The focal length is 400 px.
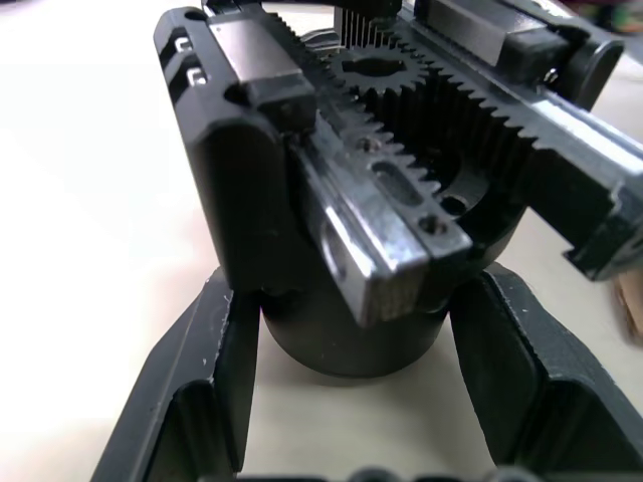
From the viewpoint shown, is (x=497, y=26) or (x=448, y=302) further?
(x=448, y=302)

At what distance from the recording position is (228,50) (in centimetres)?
6.5

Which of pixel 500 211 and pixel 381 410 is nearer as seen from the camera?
pixel 500 211

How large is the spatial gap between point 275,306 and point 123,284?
60 millimetres

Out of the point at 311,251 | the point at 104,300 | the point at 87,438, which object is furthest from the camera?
the point at 104,300

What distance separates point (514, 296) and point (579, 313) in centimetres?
5.3

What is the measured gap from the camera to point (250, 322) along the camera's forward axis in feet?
0.253

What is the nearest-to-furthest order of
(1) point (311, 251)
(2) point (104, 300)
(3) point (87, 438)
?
(1) point (311, 251)
(3) point (87, 438)
(2) point (104, 300)

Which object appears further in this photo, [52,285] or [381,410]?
[52,285]

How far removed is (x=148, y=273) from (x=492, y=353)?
0.095 meters

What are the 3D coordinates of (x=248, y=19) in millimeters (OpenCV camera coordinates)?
(-13, -40, 72)

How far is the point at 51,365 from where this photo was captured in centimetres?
9.5

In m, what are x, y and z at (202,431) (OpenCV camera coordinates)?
(-0.018, 0.030, 0.061)

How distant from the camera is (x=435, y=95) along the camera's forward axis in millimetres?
66

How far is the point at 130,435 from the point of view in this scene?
5.4cm

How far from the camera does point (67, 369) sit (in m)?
0.094

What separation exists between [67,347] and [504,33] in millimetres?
115

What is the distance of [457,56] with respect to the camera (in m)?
0.065

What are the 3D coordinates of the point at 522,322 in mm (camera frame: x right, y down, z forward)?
(33, 14, 65)

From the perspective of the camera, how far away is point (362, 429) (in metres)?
0.086

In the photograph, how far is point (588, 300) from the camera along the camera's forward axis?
110 mm

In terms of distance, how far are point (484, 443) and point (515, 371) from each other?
2.9cm

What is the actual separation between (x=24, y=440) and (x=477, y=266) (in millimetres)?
97
